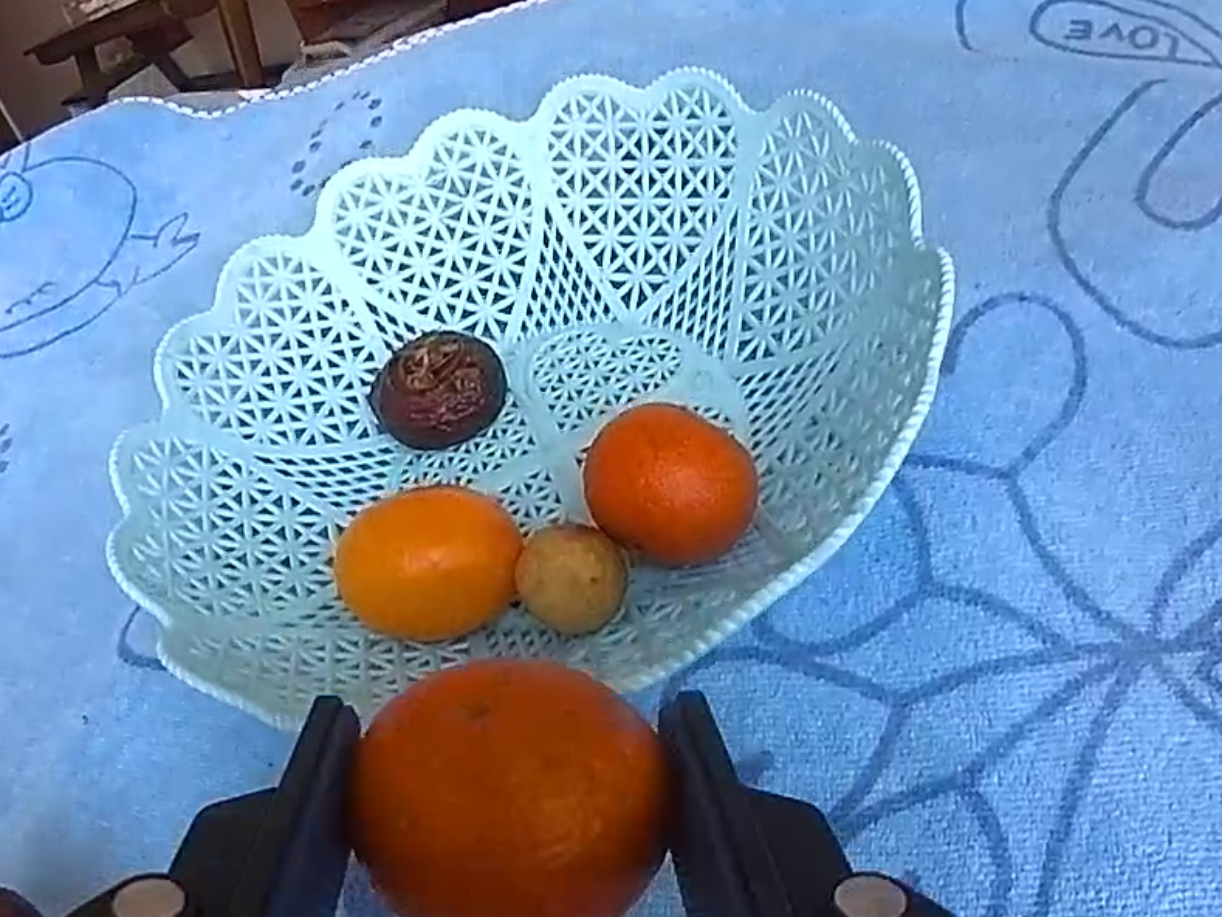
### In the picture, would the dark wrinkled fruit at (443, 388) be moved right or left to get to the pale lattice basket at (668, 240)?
Right.

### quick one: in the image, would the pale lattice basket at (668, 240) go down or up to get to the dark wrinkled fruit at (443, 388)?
Down.

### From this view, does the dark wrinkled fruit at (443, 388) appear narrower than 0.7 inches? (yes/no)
No.

